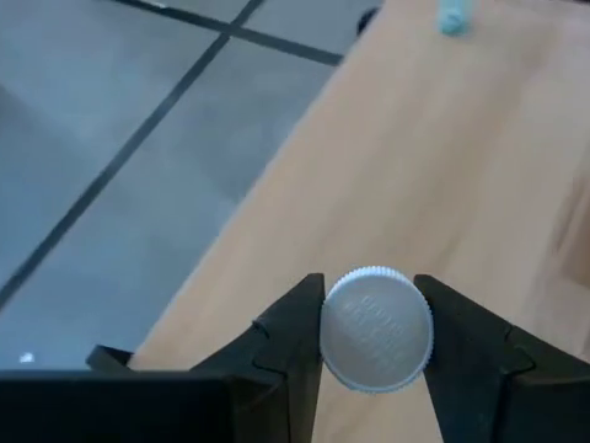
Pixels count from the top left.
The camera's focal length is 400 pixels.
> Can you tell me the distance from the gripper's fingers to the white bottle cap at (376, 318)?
It measures 2.1 cm.
